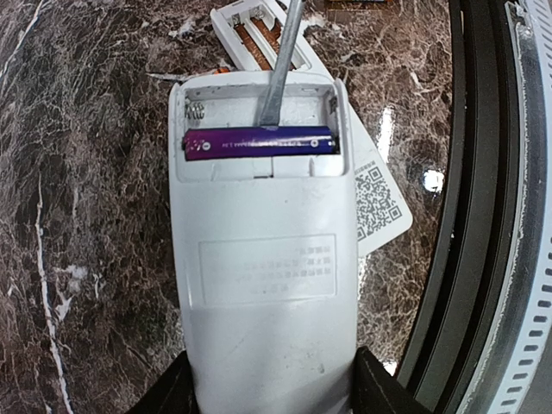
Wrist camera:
Q1. Let me know the length of the purple battery at (260, 141). Roughly is fine. Use a full sentence.
A1. Based on the photo, the length of the purple battery at (260, 141) is estimated at 4 centimeters.

